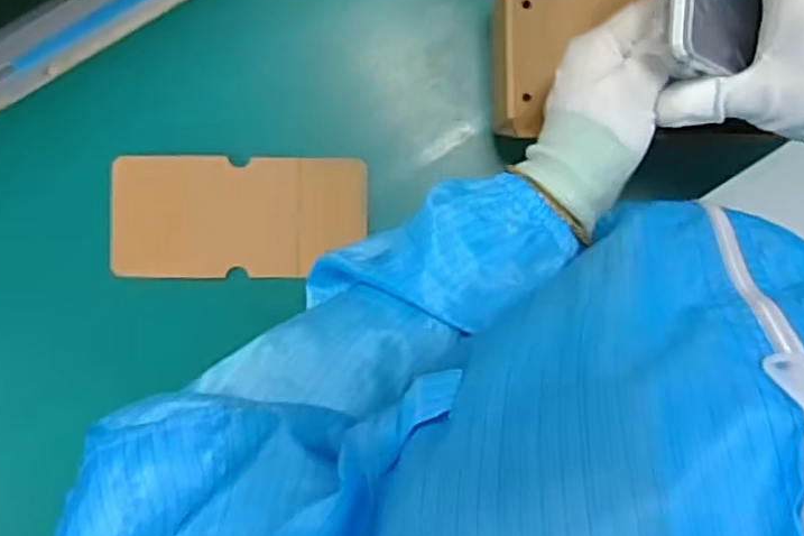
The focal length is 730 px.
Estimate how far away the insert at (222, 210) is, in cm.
48.9
